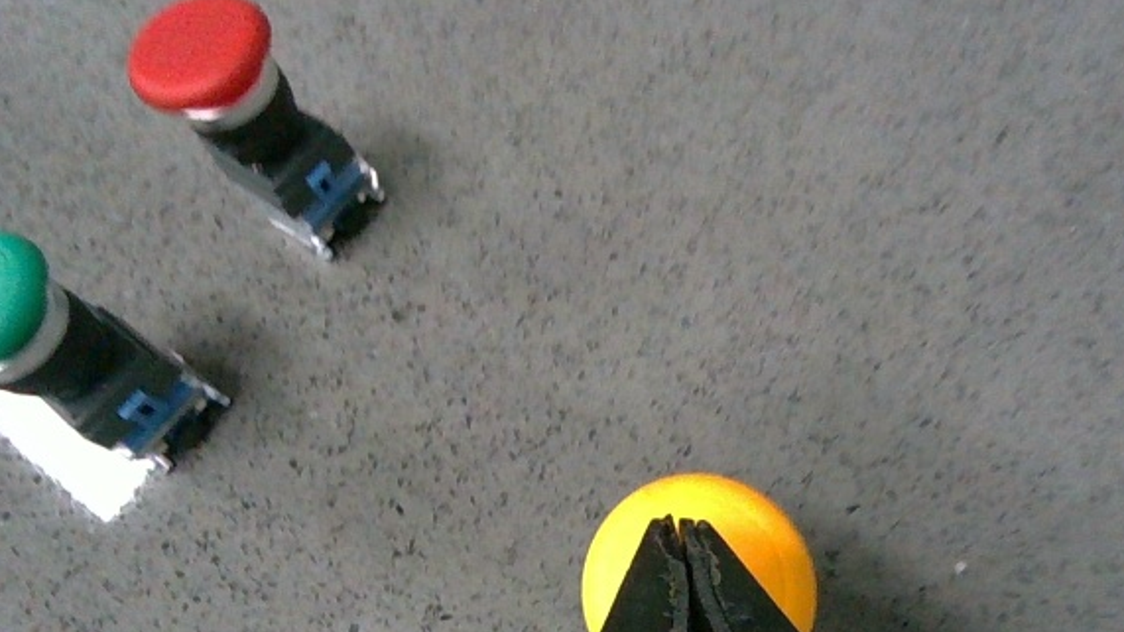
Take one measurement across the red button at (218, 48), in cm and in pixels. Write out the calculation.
True size: about 3.7 cm
Edges: (129, 57), (268, 44)
Size in pixels = sqrt((268 - 129)^2 + (57 - 44)^2) = 140 px
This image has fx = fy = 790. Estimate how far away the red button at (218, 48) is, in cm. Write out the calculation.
Depth = focal length * true size / size in pixels = 790 * 3.7 / 140 = 20.9 cm
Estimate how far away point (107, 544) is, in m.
0.233
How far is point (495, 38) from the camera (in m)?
0.290
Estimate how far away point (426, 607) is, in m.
0.213
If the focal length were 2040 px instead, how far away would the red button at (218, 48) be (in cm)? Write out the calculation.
Depth = focal length * true size / size in pixels = 2040 * 3.7 / 140 = 53.9 cm
